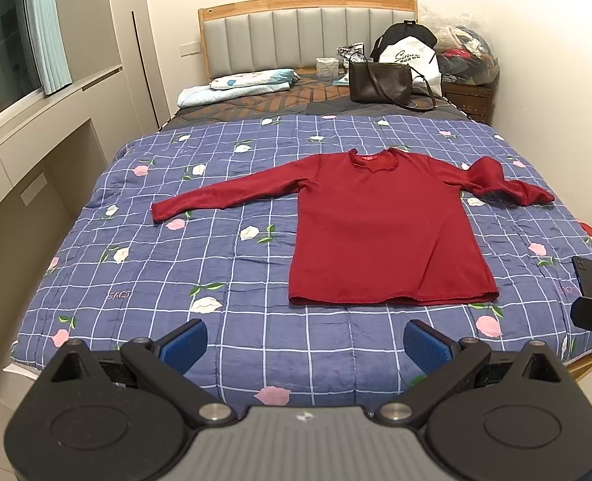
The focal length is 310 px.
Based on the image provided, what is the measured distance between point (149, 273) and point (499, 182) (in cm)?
85.0

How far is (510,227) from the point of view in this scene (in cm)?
60.1

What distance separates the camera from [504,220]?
2.025 ft

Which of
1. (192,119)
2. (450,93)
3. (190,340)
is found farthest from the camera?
(450,93)

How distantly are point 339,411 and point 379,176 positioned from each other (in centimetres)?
76.1

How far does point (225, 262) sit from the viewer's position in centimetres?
59.4

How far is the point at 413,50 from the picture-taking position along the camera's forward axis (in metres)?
1.386

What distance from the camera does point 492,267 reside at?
1.693 ft

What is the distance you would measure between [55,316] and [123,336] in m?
0.212

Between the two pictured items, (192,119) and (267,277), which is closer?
(267,277)

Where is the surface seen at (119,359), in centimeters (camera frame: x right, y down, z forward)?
(-5.8, 3.8, 8.3)

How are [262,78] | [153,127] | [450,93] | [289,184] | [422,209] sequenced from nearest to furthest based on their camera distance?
[422,209]
[289,184]
[262,78]
[450,93]
[153,127]

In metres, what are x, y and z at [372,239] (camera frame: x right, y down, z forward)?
(0.150, -0.003, 0.594)

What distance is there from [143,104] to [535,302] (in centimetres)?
233.9

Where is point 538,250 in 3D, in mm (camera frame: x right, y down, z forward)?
(544, 20, 536)

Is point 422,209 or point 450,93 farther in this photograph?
point 450,93

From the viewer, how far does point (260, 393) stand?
1.373ft

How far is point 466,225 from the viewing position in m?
0.602

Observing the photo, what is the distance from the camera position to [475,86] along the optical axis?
1729 millimetres

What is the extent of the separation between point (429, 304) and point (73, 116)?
1.666 m

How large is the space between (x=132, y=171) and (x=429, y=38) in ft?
5.763

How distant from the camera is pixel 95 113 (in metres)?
1.322

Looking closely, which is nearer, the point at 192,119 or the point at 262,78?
the point at 192,119
